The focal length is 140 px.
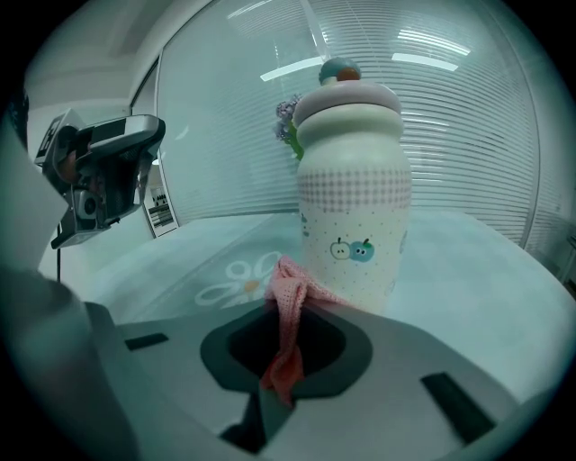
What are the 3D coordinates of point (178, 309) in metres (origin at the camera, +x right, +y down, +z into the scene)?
(-0.151, 0.108, 0.137)

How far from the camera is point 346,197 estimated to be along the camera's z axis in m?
0.06

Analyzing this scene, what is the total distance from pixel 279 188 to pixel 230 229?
9.12 inches

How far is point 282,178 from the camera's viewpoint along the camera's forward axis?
0.48 meters

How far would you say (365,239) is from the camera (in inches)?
2.41

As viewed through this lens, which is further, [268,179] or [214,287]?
[268,179]

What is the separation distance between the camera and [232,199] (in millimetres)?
593

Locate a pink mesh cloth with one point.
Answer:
(286,286)

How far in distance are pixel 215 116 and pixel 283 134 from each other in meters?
0.45

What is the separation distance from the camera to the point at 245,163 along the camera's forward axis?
50.3 cm

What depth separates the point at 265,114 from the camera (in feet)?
1.32

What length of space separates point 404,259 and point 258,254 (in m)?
0.25

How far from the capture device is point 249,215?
1.847 feet

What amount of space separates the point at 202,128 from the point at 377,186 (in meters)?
0.79

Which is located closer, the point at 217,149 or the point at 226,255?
the point at 226,255

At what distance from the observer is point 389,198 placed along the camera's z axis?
0.180 ft

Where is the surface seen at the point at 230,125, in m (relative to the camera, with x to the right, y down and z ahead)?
(-0.246, -0.435, 0.454)

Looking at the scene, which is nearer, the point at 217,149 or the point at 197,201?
the point at 217,149
